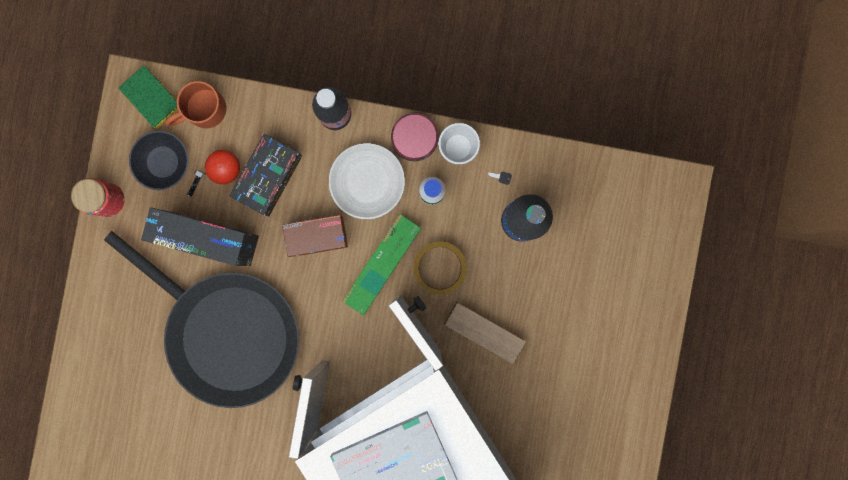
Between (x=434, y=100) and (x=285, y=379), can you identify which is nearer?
(x=285, y=379)

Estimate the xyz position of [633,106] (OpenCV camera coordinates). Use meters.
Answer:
(0.507, -0.323, 3.258)

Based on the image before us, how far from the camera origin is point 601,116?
128.26 inches

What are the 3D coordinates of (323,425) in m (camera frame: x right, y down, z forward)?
(-0.181, 0.335, 2.428)

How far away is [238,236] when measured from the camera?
223.7 cm

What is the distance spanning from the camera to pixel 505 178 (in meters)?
2.433

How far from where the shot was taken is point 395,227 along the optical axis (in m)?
2.397

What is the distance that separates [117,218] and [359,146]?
45.9 cm

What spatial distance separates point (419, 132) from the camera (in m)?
2.403

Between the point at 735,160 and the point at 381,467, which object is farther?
the point at 735,160

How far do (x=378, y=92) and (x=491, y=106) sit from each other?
27.6 centimetres

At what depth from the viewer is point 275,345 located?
2.427 meters

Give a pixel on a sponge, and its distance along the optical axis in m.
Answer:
(149, 96), 2.410 m

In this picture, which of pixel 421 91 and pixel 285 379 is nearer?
pixel 285 379

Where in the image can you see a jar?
(97, 197)

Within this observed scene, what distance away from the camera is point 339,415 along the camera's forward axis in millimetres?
2428

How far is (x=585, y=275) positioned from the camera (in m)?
2.433

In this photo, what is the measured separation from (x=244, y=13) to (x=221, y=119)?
2.963 feet

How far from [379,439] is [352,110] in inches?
27.20
